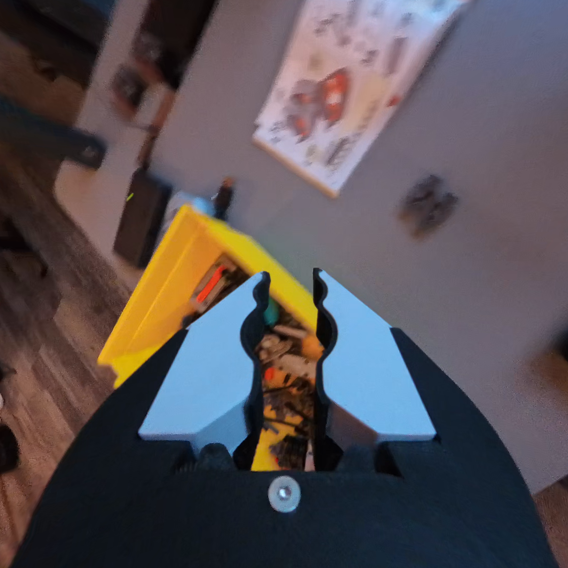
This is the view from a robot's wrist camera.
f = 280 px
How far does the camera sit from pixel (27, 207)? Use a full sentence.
Pixel (27, 207) is at a depth of 1937mm.
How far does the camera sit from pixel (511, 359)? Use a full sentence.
Pixel (511, 359) is at a depth of 232mm.
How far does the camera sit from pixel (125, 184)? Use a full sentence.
Pixel (125, 184) is at a depth of 442mm.
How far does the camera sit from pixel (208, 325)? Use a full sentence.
Pixel (208, 325) is at a depth of 97mm.
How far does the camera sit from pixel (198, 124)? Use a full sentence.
Pixel (198, 124) is at a depth of 376mm.
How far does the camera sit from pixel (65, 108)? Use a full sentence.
Pixel (65, 108) is at a depth of 1710mm.
